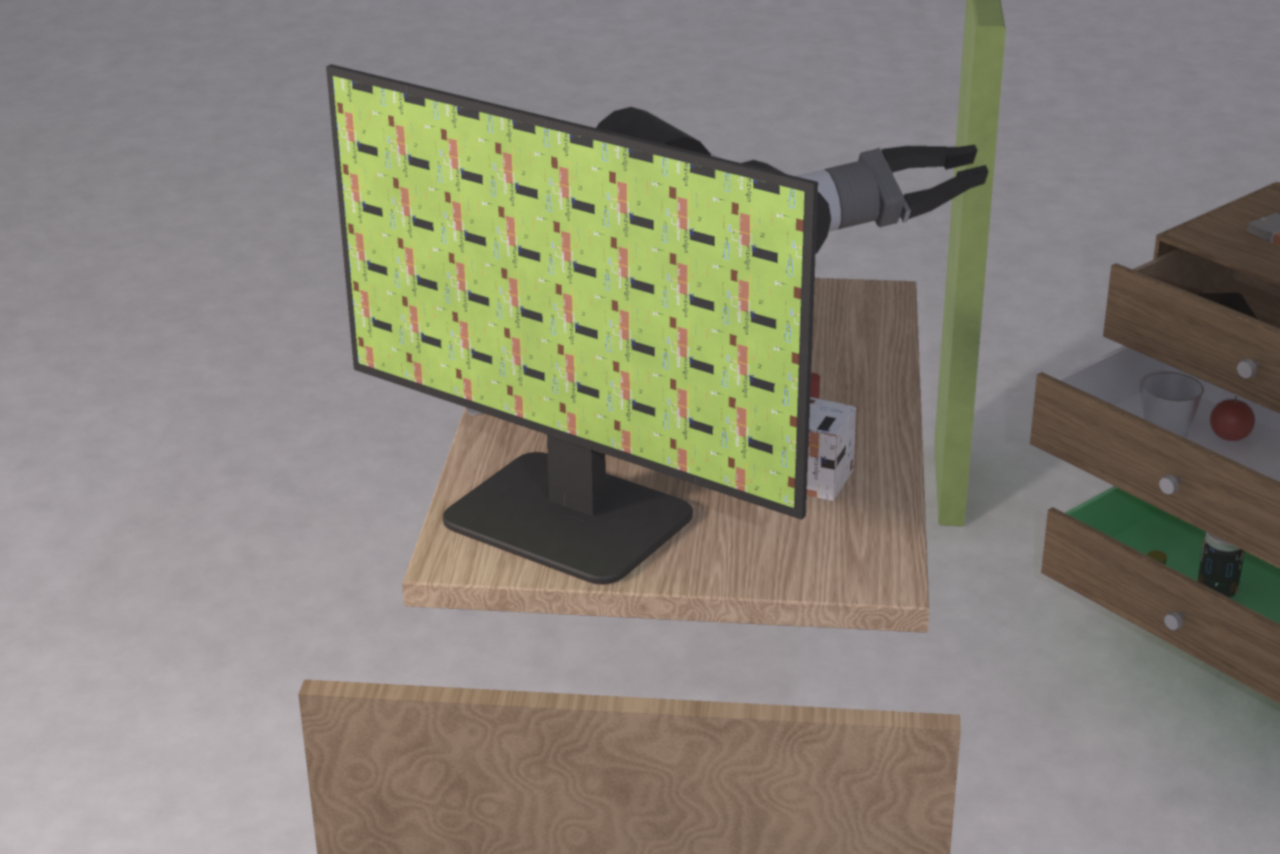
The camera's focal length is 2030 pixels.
From where the picture was taken, the monitor at pixel (579, 311) is about 6.4 feet away.
The distance of the spot at pixel (422, 312) from the monitor at pixel (579, 311) is about 0.7 feet.
The depth of the spot at pixel (637, 548) is 6.6 feet.
The spot at pixel (629, 276) appears at a camera distance of 6.2 feet.
Of the spot at pixel (488, 322) and the spot at pixel (0, 201), the shallower in depth is the spot at pixel (488, 322).
The camera's distance to the spot at pixel (653, 534) comes out to 6.7 feet.
The distance between the lens and the spot at pixel (443, 269) is 6.6 feet.
From the viewpoint of this photo, the spot at pixel (422, 312) is 6.8 feet away.
